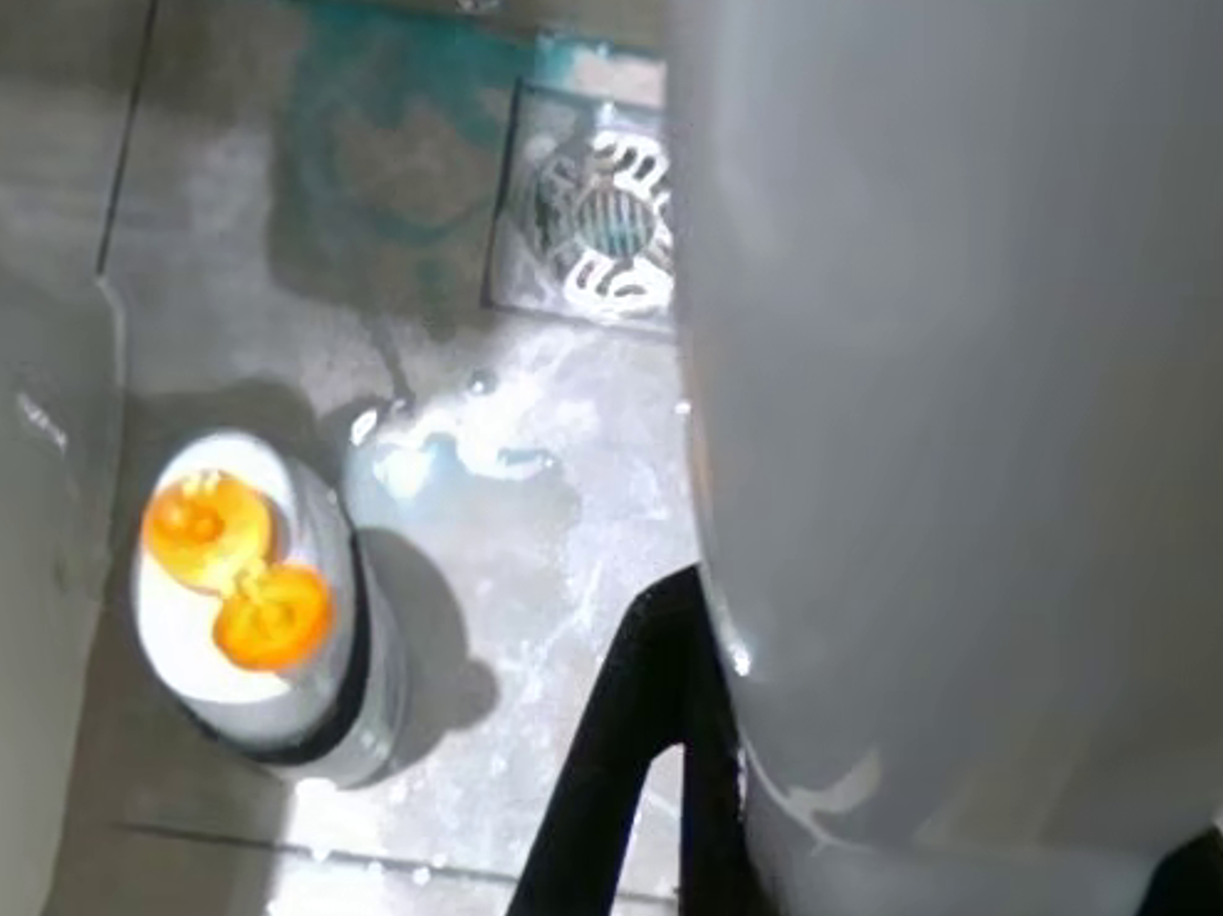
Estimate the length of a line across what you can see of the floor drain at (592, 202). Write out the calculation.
True size ≈ 9.9 cm
Endpoints: (575, 320), (608, 102)
Apparent size = √((608 − 575)² + (320 − 102)²) = 220 px
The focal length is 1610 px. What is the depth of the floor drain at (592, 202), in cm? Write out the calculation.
Depth = focal length × true size / apparent size = 1610 × 9.9 / 220 = 72.5 cm
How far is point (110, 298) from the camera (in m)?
0.669
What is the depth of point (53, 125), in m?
0.675
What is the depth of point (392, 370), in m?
0.675
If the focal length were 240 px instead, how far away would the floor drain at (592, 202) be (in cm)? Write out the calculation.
Depth = focal length × true size / apparent size = 240 × 9.9 / 220 = 10.8 cm
